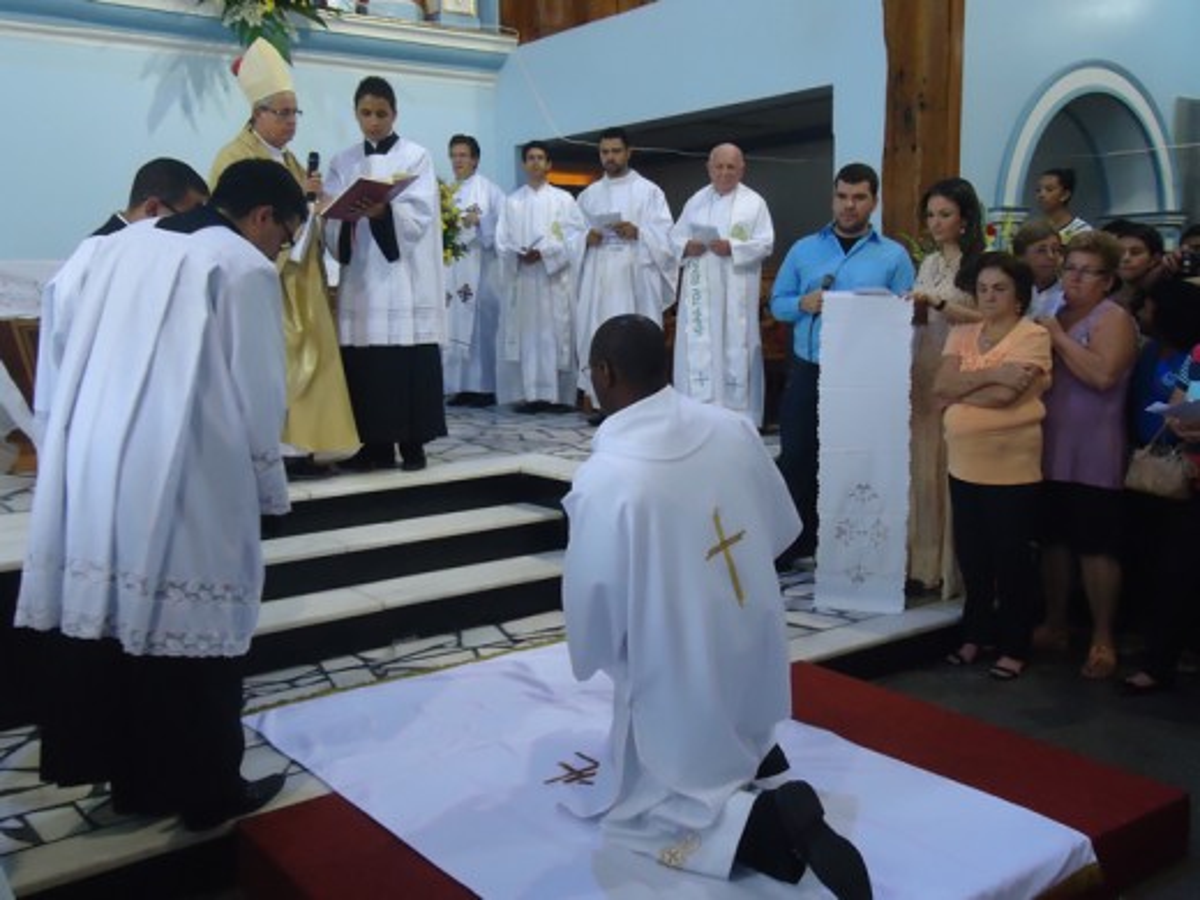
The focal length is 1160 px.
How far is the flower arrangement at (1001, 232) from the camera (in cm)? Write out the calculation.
Edges: (1004, 209), (1004, 250)
True size parallel to the image plane ≈ 24.7 cm
Size in pixels = 250 - 209 = 41 px
Depth = focal length × true size / size in pixels = 1160 × 24.7 / 41 = 698.8 cm
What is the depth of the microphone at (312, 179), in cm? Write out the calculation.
Edges: (312, 151), (314, 200)
True size parallel to the image plane ≈ 22.6 cm
Size in pixels = √((314 - 312)² + (200 - 151)²) = 49 px
Depth = focal length × true size / size in pixels = 1160 × 22.6 / 49 = 535.0 cm
